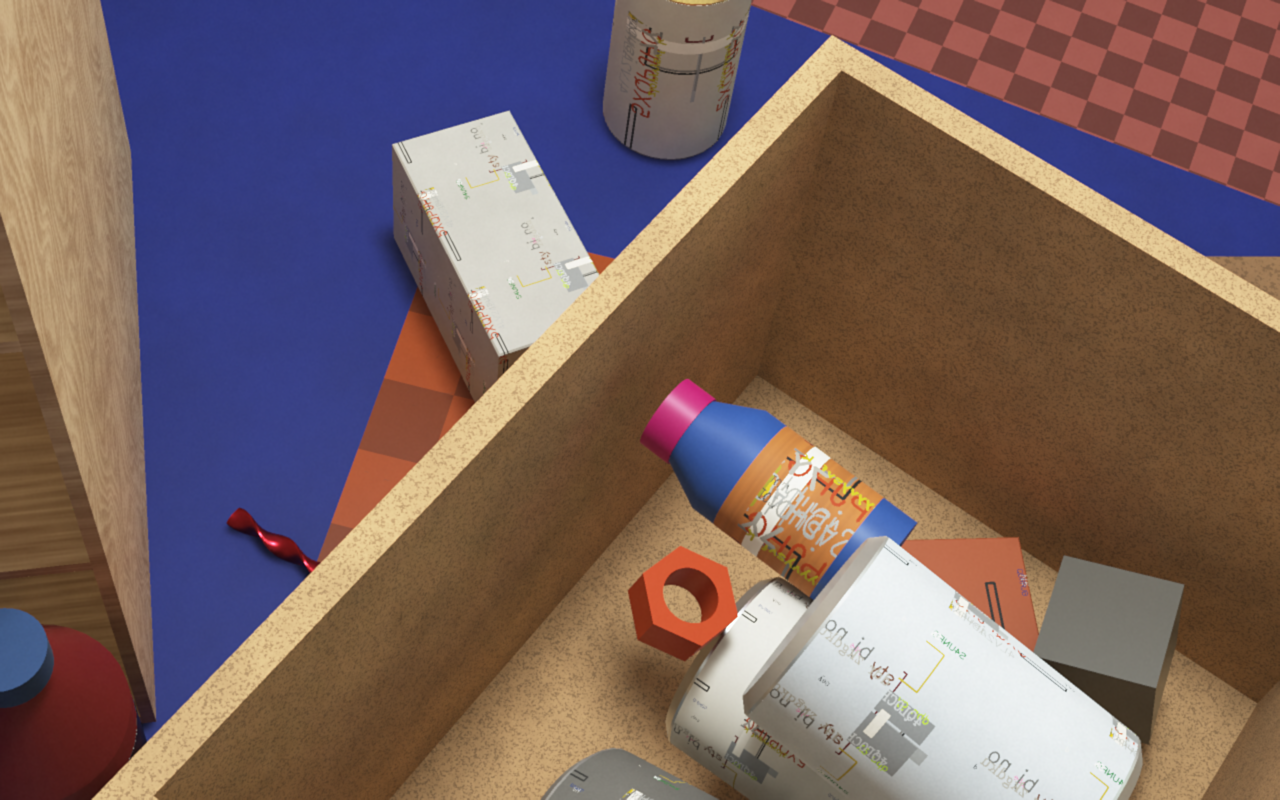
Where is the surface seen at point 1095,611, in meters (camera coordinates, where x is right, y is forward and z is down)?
(0.186, 0.761, 0.086)

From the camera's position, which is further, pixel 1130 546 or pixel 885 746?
pixel 1130 546

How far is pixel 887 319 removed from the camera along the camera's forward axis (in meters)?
0.813

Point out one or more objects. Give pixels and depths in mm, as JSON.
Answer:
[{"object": "can", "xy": [930, 697], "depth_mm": 568}, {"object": "bottle", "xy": [769, 487], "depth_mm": 665}]

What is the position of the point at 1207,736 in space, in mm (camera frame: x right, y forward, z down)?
(251, 826, 149)

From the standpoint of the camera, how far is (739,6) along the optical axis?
0.892m

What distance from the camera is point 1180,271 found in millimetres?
687

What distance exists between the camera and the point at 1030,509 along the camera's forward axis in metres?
0.843

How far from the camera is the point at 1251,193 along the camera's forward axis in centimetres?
188.8

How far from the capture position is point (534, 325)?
2.703 ft

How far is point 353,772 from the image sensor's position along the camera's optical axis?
706 mm

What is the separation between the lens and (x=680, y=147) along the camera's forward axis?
964 mm

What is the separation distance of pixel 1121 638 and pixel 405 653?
0.289 metres

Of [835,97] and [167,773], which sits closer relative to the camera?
[167,773]

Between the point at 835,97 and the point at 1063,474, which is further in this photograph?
the point at 1063,474

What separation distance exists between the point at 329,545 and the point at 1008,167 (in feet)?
1.129

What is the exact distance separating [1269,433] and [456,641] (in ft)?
1.058

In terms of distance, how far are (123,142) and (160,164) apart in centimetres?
3.8
